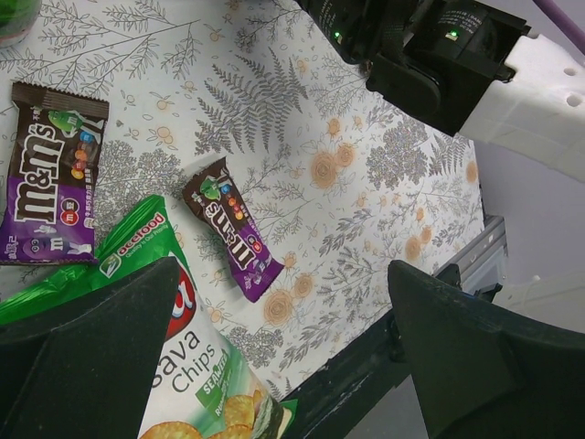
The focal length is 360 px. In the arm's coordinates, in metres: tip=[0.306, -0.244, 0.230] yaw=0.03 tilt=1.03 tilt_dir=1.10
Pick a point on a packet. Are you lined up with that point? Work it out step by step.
Packet: pixel (47, 224)
Where the gripper would land if lowered straight down: (157, 243)
Offset right in the image ≈ -0.069 m
Offset up in the image ≈ 0.014 m
Image right, in the arm's axes = (cos(yaw), sin(yaw)) = (cos(0.03), sin(0.03)) = (1.000, 0.030)
Image up, in the arm's axes = (-sin(yaw), cos(yaw)) = (-0.030, 1.000)
Move = offset right * image right + offset up * image up = -0.069 * (1.000, 0.030) + 0.014 * (-0.030, 1.000) = (-0.069, 0.012) m
Goal = tip + move = (0.306, -0.244) + (-0.069, 0.012) = (0.237, -0.232) m
Length of the move = sqrt((-0.069)^2 + 0.012^2) = 0.070 m
Lined up (within 0.02 m)? 0.070 >= 0.02, so no
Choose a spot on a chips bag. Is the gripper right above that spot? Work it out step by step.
Chips bag: pixel (206, 393)
Where the gripper would land if lowered straight down: (157, 243)
Offset right in the image ≈ 0.026 m
Offset up in the image ≈ -0.113 m
Image right, in the arm's axes = (cos(yaw), sin(yaw)) = (cos(0.03), sin(0.03)) = (1.000, 0.030)
Image up, in the arm's axes = (-sin(yaw), cos(yaw)) = (-0.030, 1.000)
Move = offset right * image right + offset up * image up = 0.026 * (1.000, 0.030) + (-0.113) * (-0.030, 1.000) = (0.029, -0.112) m
Goal = tip + move = (0.306, -0.244) + (0.029, -0.112) = (0.335, -0.356) m
Length of the move = sqrt(0.029^2 + (-0.112)^2) = 0.116 m
Lined up (within 0.02 m)? 0.116 >= 0.02, so no
